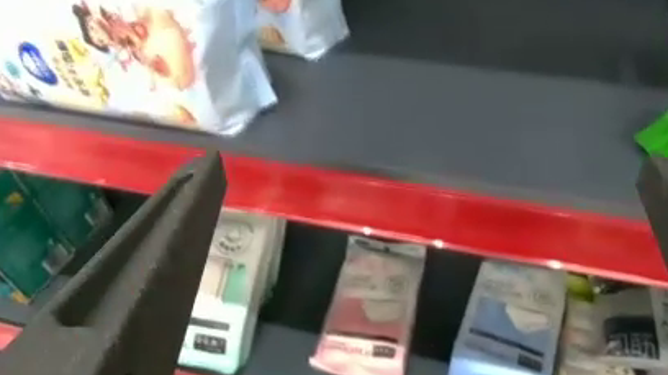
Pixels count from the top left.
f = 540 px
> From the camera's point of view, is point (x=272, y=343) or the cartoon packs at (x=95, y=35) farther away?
Point (x=272, y=343).
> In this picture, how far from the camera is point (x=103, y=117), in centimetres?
41.9 cm.
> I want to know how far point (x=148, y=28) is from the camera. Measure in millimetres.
333 mm.
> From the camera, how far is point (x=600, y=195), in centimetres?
30.2 cm.
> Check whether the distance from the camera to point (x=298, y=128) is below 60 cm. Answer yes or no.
Yes.
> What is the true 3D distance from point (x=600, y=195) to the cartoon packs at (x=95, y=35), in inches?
12.8 in.
